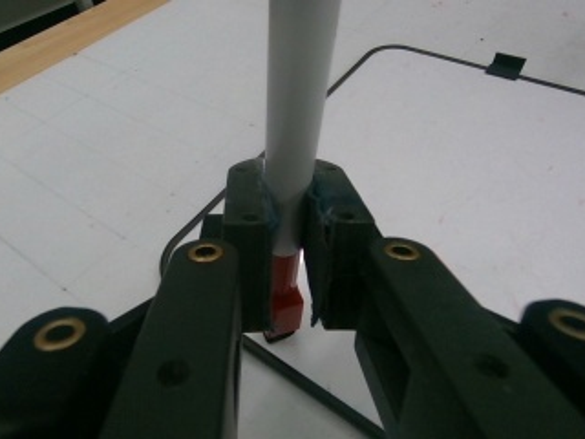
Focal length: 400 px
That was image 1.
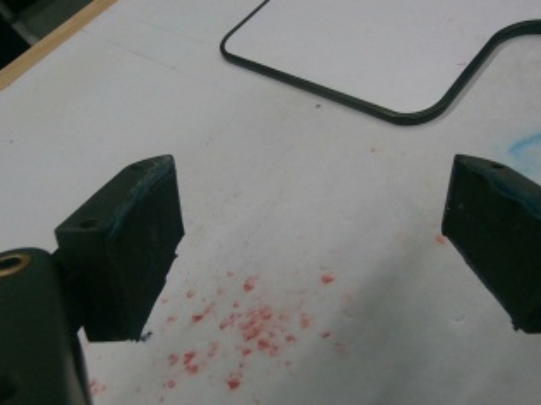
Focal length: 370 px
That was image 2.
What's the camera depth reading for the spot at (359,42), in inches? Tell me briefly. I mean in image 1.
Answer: Estimated at 10.4 in.
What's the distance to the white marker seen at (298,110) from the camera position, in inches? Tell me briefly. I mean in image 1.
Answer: About 3.4 in.
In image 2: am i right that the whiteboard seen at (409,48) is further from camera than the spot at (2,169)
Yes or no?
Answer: No.
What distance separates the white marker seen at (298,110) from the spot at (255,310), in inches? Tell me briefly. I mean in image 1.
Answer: Roughly 1.7 in in a straight line.
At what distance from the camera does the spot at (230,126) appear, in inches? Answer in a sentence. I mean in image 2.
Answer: The spot at (230,126) sits about 8.4 in away.
